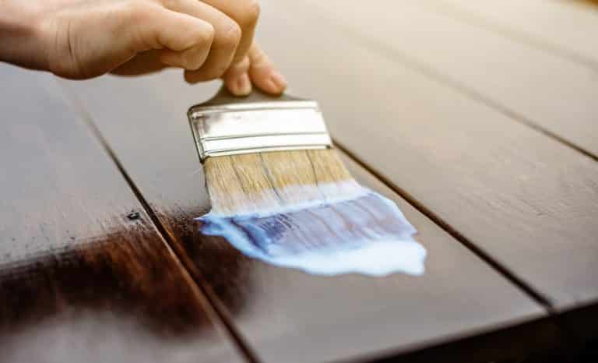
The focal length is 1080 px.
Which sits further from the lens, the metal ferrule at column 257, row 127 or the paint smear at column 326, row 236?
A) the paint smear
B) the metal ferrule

B

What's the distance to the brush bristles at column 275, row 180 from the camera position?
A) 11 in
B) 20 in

B

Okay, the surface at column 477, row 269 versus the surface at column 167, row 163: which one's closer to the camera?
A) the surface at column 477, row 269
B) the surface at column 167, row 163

A

